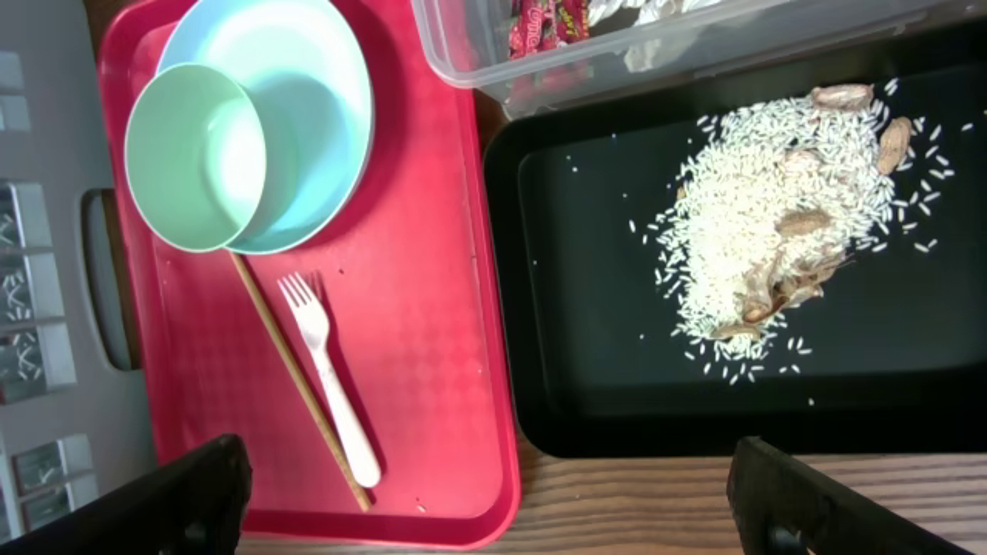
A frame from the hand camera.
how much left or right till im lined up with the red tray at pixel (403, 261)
Close to 5.9 cm left.
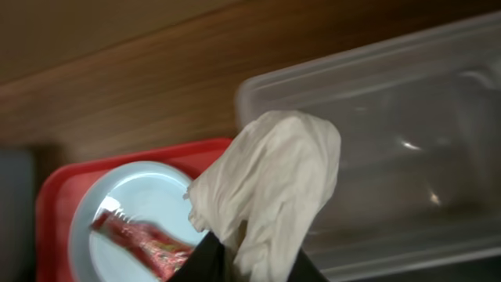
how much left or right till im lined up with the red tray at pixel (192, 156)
Close to 7.5 cm left.
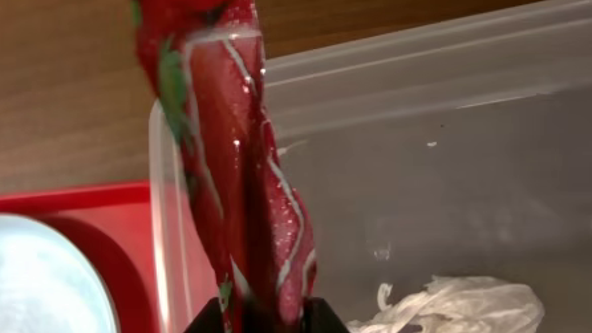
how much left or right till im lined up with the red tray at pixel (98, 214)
Close to 11.8 cm left.
